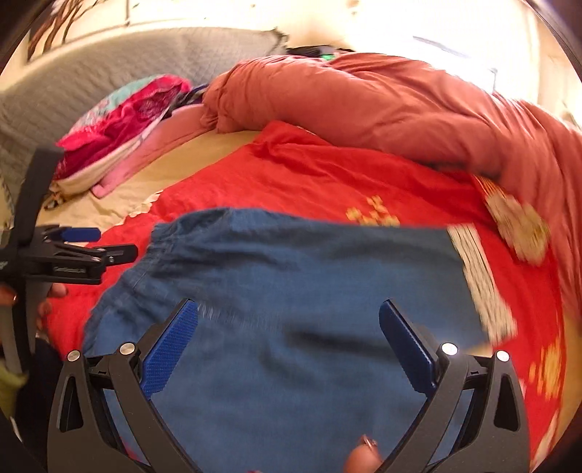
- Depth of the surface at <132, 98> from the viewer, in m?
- 0.511 m.
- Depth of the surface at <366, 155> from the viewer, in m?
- 0.421 m.
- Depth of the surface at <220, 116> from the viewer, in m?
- 0.675 m.
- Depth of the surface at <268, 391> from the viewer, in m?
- 0.154 m.
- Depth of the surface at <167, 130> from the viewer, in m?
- 0.665 m.
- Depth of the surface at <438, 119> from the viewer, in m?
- 0.336 m.
